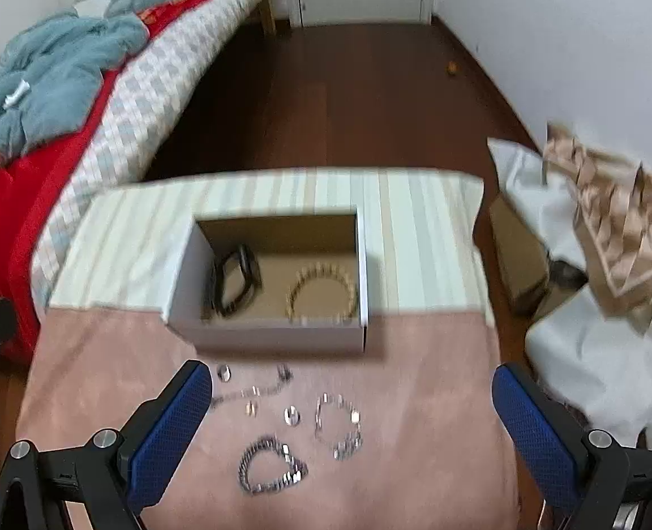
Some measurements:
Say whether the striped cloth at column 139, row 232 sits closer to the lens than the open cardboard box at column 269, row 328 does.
no
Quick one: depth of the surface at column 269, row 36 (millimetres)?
about 1879 mm
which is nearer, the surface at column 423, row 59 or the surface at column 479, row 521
the surface at column 479, row 521
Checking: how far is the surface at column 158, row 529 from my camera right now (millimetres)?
about 243 mm
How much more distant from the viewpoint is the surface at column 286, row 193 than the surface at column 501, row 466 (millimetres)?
about 197 mm
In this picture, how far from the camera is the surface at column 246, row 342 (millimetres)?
about 324 mm
